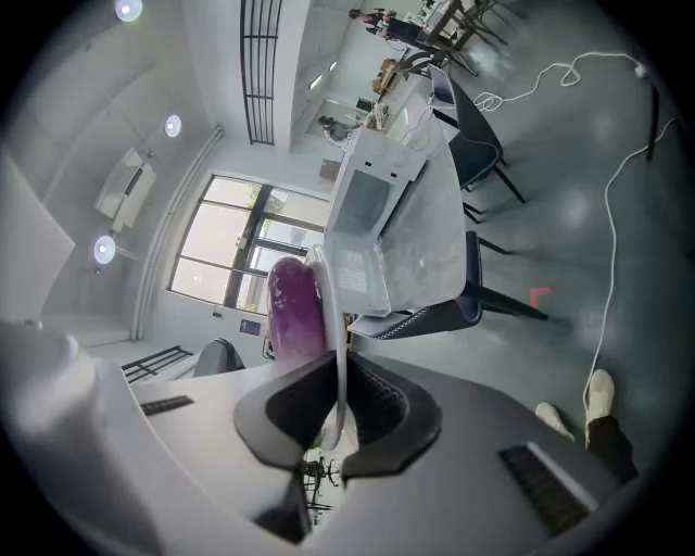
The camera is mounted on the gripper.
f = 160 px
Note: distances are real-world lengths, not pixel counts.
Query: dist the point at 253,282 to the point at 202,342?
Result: 1.91 m
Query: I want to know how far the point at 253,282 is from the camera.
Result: 3.62 m
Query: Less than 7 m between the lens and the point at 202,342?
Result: yes
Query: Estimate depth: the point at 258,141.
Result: 3.51 m
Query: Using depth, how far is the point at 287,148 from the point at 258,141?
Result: 0.92 m
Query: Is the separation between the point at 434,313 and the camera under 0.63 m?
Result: yes
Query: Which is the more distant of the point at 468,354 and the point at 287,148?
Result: the point at 287,148
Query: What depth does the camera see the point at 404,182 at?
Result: 0.55 m
